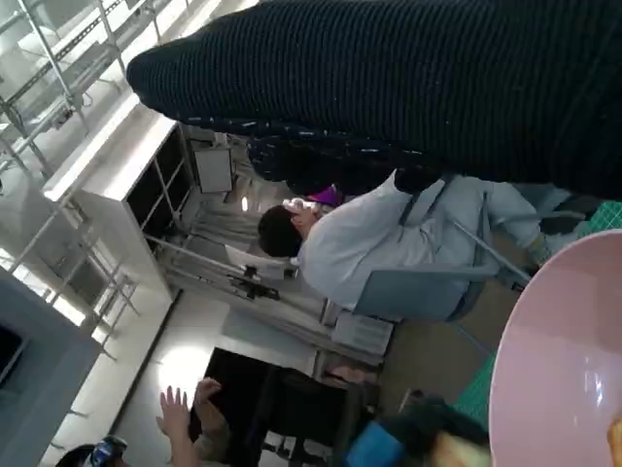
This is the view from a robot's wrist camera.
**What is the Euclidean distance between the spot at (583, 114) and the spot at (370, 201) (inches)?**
37.0 in

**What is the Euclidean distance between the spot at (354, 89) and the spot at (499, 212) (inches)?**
43.2 in

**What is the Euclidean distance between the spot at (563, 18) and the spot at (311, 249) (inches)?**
42.1 in

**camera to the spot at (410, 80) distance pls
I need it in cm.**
8.0 cm

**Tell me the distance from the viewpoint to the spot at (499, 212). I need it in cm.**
105.7 cm

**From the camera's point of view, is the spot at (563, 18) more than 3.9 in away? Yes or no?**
no

